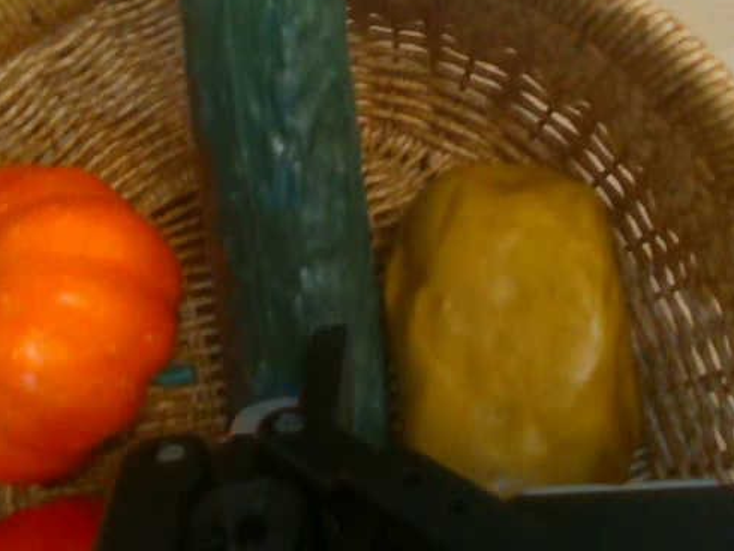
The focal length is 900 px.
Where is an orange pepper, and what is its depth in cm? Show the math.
Position in the image: (26, 312)
Opposite edges: (41, 166), (41, 482)
Apparent size = 482 - 166 = 316 px
Physical size ~ 7.8 cm
Depth = focal length * physical size / apparent size = 900 * 7.8 / 316 = 22.2 cm
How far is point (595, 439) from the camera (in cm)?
19.6
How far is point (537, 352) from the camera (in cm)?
19.9
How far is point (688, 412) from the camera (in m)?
0.233
